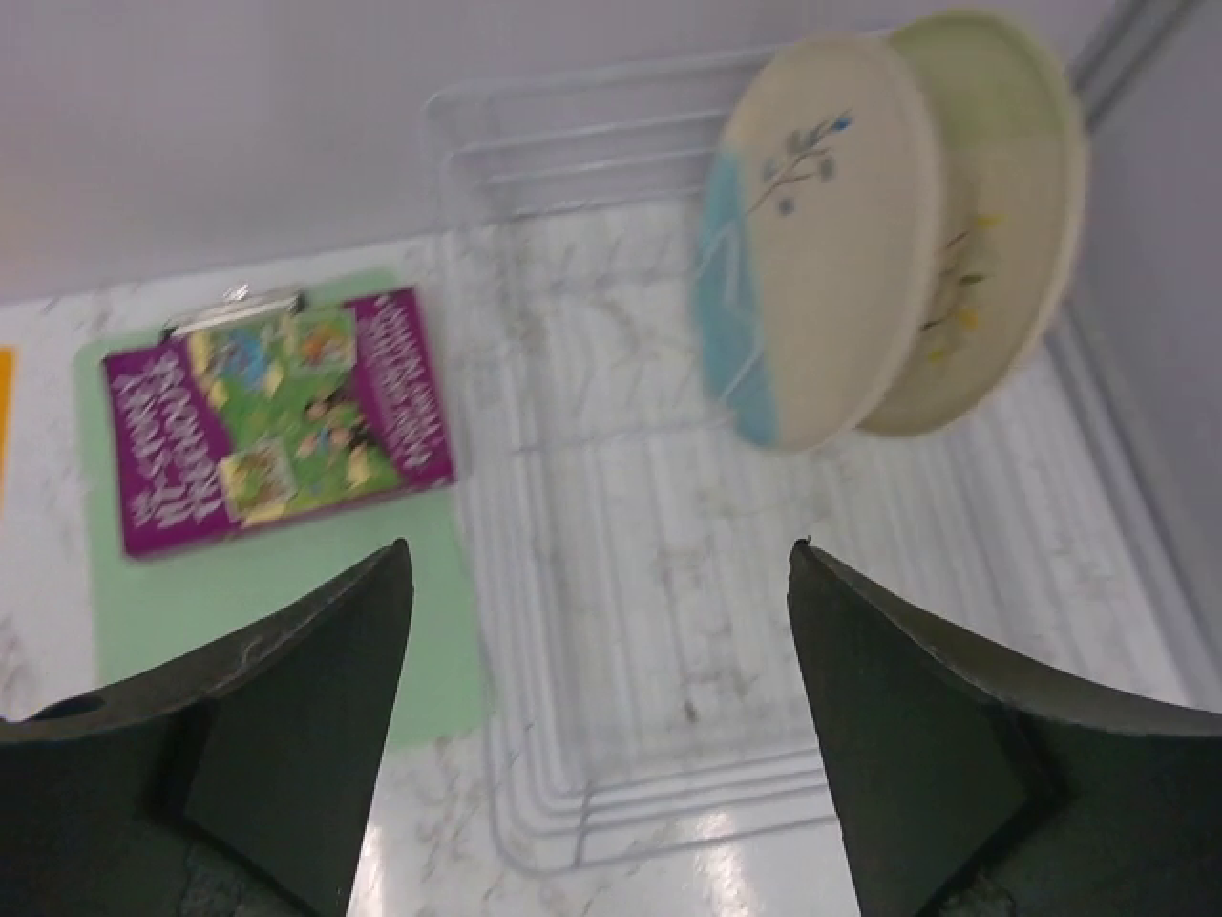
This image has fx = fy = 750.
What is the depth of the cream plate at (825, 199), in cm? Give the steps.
Physical size ≈ 18.9 cm
Edge pixels: (799, 447), (844, 37)
Apparent size = sqrt((844 - 799)^2 + (447 - 37)^2) = 412 px
Depth = focal length * physical size / apparent size = 750 * 18.9 / 412 = 34.4 cm
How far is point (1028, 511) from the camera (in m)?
0.45
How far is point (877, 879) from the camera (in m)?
0.10
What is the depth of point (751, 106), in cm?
41.0
